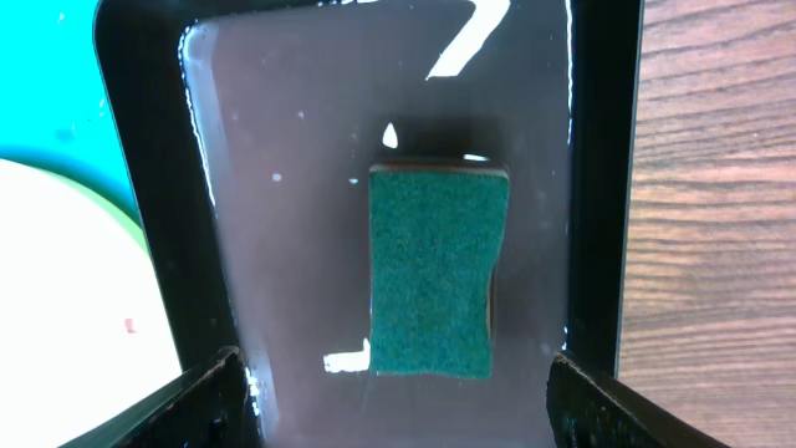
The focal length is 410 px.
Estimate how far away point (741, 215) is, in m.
0.179
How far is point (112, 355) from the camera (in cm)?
23.1
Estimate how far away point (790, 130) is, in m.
0.168
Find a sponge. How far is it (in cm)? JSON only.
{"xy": [438, 204], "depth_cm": 16.1}
